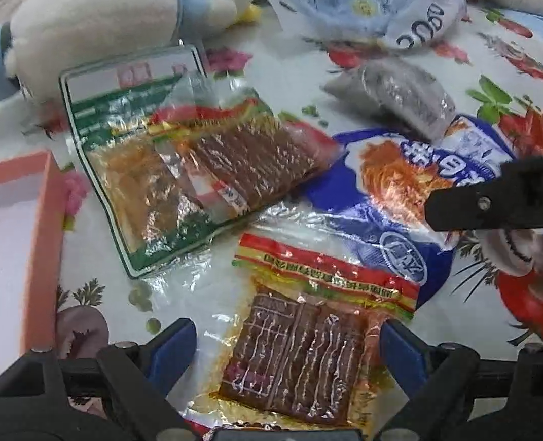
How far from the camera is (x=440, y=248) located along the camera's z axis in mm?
184

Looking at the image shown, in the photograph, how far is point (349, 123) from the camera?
0.259m

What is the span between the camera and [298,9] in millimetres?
328

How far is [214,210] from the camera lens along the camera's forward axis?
0.617ft

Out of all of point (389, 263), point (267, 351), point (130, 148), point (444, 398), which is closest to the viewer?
point (444, 398)

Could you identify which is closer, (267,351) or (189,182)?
(267,351)

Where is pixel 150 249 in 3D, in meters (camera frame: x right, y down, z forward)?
(-0.060, 0.014, 0.182)

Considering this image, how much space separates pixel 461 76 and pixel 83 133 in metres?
0.339

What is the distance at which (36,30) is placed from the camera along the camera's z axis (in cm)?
19.2

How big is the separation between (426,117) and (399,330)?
0.162 meters

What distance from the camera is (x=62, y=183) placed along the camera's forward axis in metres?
0.201

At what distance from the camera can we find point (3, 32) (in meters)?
0.200

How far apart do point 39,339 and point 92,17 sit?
0.192 metres

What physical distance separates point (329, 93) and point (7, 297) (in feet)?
0.803

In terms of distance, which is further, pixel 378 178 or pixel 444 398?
pixel 378 178

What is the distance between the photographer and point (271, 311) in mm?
165

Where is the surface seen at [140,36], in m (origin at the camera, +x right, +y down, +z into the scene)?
(-0.090, -0.125, 0.226)

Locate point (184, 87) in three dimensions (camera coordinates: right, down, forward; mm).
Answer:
(-56, -85, 228)

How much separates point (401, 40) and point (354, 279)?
0.277 metres

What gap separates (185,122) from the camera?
8.28 inches

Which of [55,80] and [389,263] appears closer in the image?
[389,263]

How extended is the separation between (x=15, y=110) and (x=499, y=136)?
40.0 cm

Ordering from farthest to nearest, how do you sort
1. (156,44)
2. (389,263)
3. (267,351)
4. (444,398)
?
1. (156,44)
2. (389,263)
3. (267,351)
4. (444,398)
